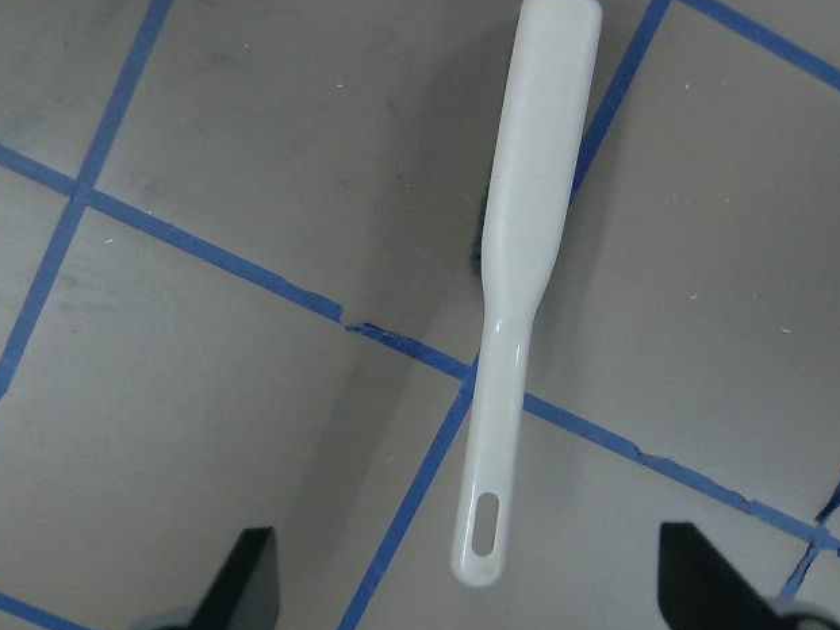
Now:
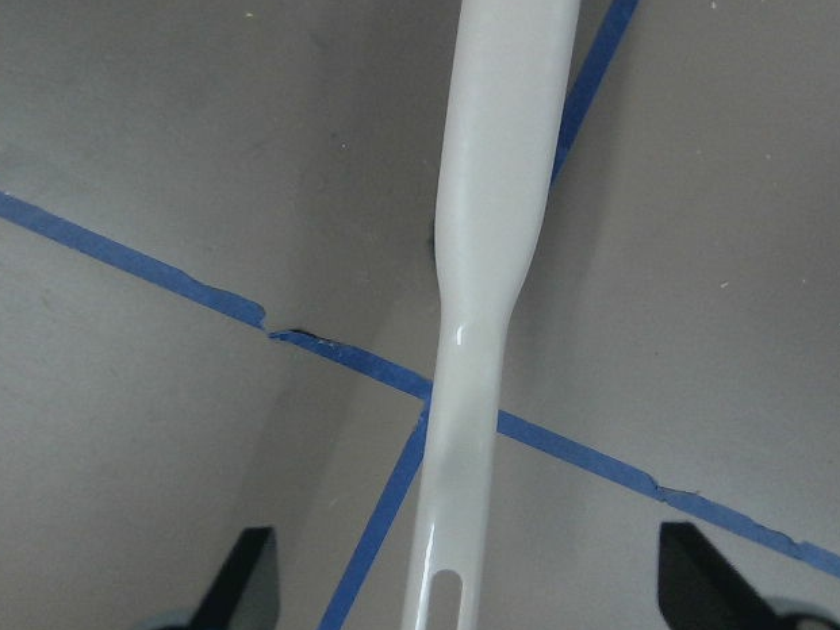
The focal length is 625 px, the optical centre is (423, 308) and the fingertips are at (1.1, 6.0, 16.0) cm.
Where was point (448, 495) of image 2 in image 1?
[489, 443]
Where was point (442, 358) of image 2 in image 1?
[485, 346]
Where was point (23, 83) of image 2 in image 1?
[167, 132]
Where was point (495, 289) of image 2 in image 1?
[525, 296]
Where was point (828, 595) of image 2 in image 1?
[773, 543]
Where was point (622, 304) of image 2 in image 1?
[616, 310]
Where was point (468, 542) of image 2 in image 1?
[503, 477]
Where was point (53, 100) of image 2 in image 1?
[189, 145]
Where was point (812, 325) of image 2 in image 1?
[760, 329]
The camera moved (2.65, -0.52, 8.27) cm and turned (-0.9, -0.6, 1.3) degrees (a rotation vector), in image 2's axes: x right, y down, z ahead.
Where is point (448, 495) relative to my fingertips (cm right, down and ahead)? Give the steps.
In image 1: (489, 443)
Lens distortion: small
Corrected for the turn = (489, 443) rotated by (0.9, 0.6, -1.3) degrees = (498, 431)
Shift in y = 431 − 495 = -64 px
Pixels from centre = 431 − 308 = 123 px
Depth = (focal length × move down − pixels from centre × move ahead) ÷ shift = (625 × (-0.52) − 123 × 8.27) ÷ (-64) = (-325 − 1017.21) ÷ (-64) = -1342.21 ÷ (-64) = 21.0 cm
Right of the camera = (x − centre x) × depth ÷ focal length = (448 − 423) × 21.0 ÷ 625 = 0.8 cm
Down from the camera = (y − centre y) × depth ÷ focal length = (495 − 308) × 21.0 ÷ 625 = 6.3 cm
From the fingertips = (right, down, depth) − fingertips = (0.8, 6.3, 21.0) − (1.1, 6.0, 16.0) = (-0.3, 0.3, 5.0) cm
Between the fingers? no
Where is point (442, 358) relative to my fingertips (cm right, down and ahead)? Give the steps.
In image 1: (485, 346)
Lens distortion: small
Corrected for the turn = (485, 346) rotated by (0.9, 0.6, -1.3) degrees = (492, 335)
Shift in x = 492 − 442 = 50 px
Pixels from centre = 492 − 423 = 69 px
Depth = (focal length × move right − pixels from centre × move ahead) ÷ shift = (625 × 2.65 − 69 × 8.27) ÷ 50 = (1656.25 − 570.63) ÷ 50 = 1085.62 ÷ 50 = 21.7 cm
Right of the camera = (x − centre x) × depth ÷ focal length = (442 − 423) × 21.7 ÷ 625 = 0.7 cm
Down from the camera = (y − centre y) × depth ÷ focal length = (358 − 308) × 21.7 ÷ 625 = 1.7 cm
From the fingertips = (right, down, depth) − fingertips = (0.7, 1.7, 21.7) − (1.1, 6.0, 16.0) = (-0.4, -4.3, 5.7) cm
Between the fingers? no
